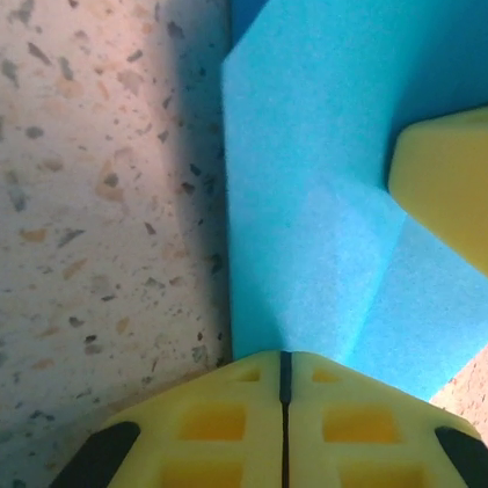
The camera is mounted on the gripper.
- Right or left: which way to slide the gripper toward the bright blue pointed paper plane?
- Right
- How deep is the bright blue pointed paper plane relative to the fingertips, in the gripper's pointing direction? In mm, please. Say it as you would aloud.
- Fifteen millimetres
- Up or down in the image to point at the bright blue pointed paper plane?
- Up
